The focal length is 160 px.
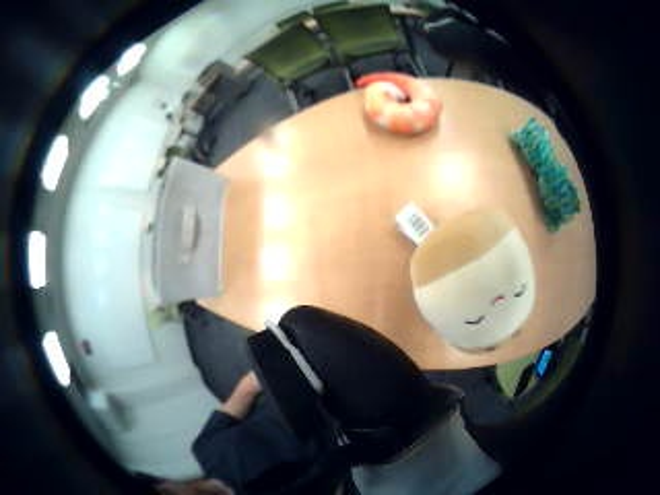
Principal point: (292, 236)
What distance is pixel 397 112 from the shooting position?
0.139m
